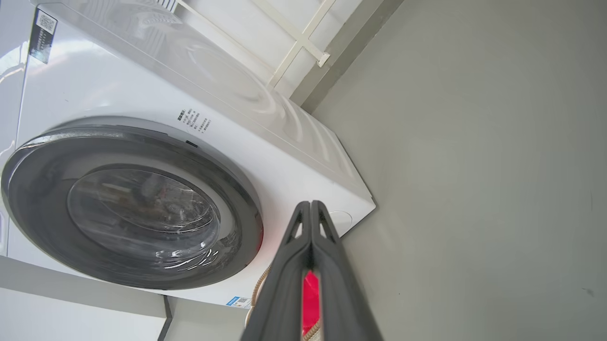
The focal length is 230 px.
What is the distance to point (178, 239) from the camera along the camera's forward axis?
613mm

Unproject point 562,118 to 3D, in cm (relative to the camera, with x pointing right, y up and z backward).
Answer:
(45.1, 12.5, -38.2)

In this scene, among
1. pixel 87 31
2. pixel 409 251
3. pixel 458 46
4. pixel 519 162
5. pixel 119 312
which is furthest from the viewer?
pixel 119 312

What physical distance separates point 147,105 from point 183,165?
106 millimetres

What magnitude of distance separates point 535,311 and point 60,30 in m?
0.762

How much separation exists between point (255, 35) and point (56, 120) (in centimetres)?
105.4

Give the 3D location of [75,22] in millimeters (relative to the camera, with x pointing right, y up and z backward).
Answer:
(-306, 227, -296)

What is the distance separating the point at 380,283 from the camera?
53.8 centimetres

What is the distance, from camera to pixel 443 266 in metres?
0.445

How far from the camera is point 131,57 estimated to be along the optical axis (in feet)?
1.086

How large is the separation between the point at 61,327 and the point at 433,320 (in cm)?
234.4

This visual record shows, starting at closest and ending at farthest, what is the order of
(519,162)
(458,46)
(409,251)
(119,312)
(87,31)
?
(87,31) < (519,162) < (409,251) < (458,46) < (119,312)

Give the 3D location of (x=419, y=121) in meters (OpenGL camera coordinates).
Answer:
(0.324, 0.190, -0.640)

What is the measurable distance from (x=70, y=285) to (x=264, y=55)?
2.023 metres

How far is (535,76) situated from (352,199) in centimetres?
44.4

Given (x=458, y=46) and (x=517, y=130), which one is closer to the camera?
(x=517, y=130)

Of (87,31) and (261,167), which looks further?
(261,167)

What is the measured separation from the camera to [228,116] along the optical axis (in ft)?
1.316

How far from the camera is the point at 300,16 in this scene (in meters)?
1.127

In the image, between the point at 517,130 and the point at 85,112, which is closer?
the point at 85,112

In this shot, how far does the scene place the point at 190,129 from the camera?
40.0 cm

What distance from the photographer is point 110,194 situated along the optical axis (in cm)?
48.8

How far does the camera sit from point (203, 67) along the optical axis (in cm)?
47.5
